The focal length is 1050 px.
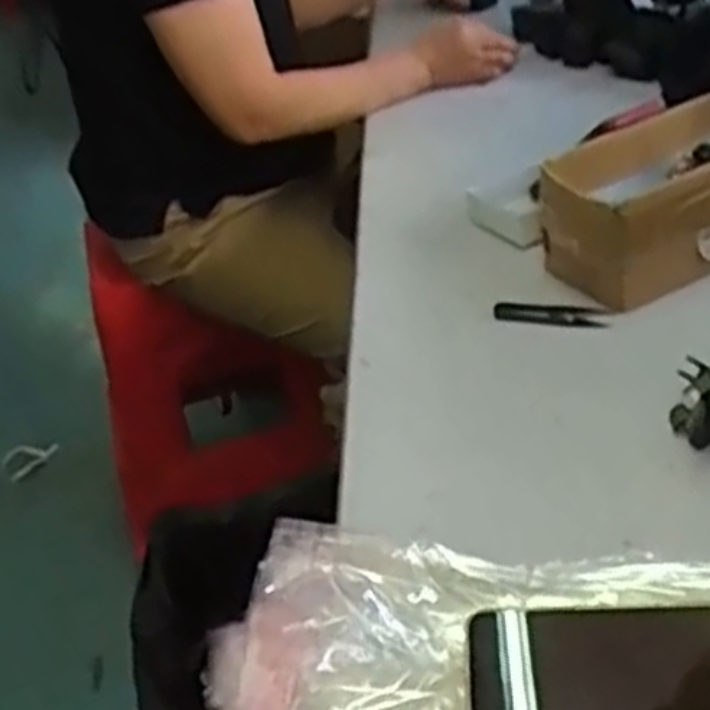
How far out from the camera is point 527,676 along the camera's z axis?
577mm

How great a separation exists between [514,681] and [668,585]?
0.11 meters

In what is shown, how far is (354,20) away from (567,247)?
1165 mm

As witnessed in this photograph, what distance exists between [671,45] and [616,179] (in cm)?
52.4

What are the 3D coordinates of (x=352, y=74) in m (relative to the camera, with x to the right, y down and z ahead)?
(-0.002, -0.389, 1.480)

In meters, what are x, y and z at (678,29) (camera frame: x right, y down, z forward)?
(0.438, -0.440, 1.418)

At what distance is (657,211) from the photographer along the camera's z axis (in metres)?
0.88

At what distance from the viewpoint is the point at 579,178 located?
3.186 feet

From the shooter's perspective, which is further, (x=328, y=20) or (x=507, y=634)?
(x=328, y=20)

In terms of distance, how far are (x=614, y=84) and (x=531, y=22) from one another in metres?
0.24

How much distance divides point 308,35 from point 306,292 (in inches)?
19.85

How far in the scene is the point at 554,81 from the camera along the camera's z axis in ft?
4.83

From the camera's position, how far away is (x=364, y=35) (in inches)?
79.25

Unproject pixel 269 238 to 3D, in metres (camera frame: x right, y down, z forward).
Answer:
(-0.127, -0.172, 1.579)

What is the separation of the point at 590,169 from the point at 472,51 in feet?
1.88

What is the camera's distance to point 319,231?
5.328 feet

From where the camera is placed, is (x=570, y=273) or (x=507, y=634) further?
(x=570, y=273)

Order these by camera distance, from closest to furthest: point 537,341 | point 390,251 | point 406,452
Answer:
point 406,452 → point 537,341 → point 390,251

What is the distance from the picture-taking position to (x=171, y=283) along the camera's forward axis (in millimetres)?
1553

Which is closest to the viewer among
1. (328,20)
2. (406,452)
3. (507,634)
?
(507,634)

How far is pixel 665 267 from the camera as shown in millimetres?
922

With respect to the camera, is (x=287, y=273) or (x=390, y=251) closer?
(x=390, y=251)

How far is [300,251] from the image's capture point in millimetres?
1626
